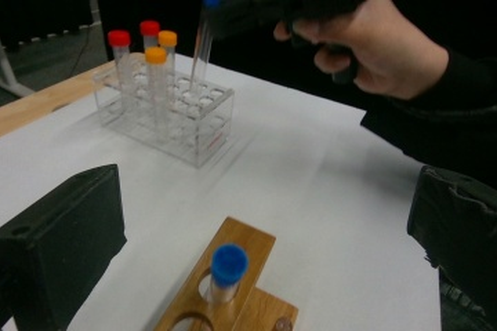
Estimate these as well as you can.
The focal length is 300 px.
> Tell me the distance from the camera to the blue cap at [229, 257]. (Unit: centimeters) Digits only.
13.6
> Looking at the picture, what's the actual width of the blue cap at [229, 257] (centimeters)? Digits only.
1.6
